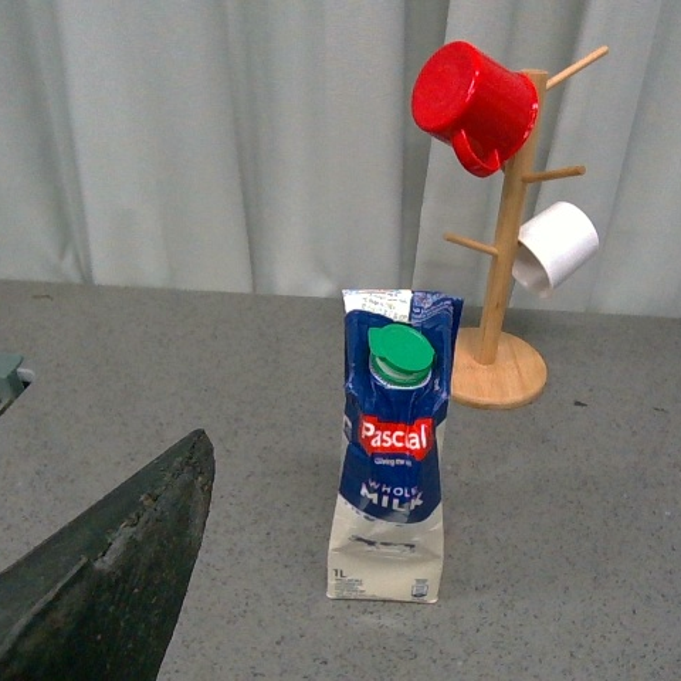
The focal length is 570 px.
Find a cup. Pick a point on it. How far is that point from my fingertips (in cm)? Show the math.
Where the fingertips would meet: pixel (450, 453), depth ≈ 10.2 cm
Cup: pixel (475, 105), depth ≈ 39.1 cm
Forward = object depth - fingertip depth = 39.1 - 10.2 = 28.9 cm
Right of the fingertips ≈ 4.7 cm
Down from the fingertips ≈ -18.8 cm
Straight-line distance = sqrt(forward^2 + right^2 + down^2) = sqrt(28.9^2 + 4.7^2 + (-18.8)^2) = 34.8 cm
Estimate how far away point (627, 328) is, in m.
0.696
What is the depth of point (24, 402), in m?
0.526
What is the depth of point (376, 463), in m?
0.281
